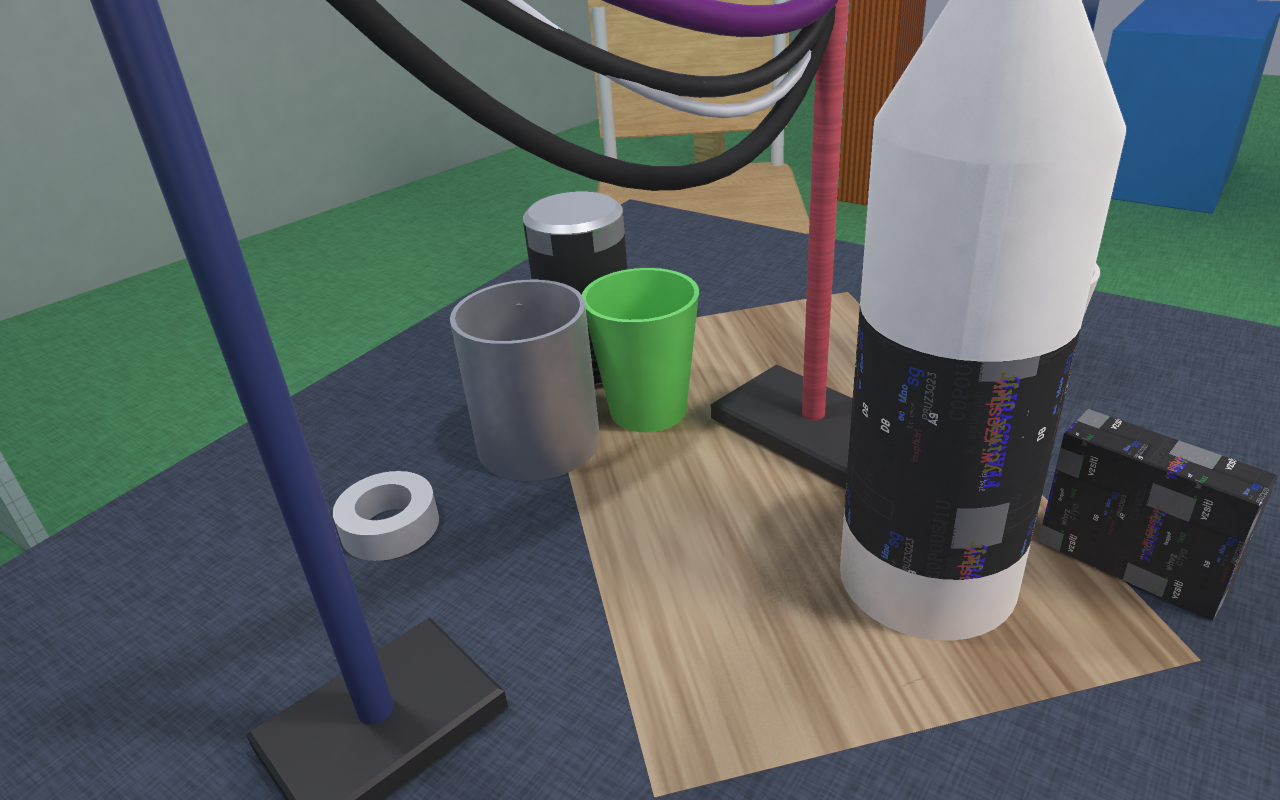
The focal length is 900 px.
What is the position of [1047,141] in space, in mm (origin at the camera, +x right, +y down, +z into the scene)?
(135, -86, 300)

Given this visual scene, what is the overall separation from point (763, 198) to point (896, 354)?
160.1cm

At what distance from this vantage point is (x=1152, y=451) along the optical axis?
0.42 m

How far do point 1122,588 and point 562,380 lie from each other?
312 millimetres

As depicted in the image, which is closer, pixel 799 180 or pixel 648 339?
pixel 648 339

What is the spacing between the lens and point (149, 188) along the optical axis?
2.87m

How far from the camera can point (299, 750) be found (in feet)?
1.26

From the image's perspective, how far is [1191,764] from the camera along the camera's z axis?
1.208 feet

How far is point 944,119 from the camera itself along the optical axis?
1.017 ft

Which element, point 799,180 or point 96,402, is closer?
point 96,402

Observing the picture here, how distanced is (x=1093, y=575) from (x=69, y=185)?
3.07 meters

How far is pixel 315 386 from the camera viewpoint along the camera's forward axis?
66.2 centimetres

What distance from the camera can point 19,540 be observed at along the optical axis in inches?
71.00

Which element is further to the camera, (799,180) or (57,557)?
(799,180)

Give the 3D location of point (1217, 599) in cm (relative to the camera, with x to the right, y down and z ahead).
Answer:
(26.9, 9.3, 42.1)

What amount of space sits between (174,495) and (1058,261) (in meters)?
0.51

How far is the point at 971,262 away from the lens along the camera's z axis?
1.063ft
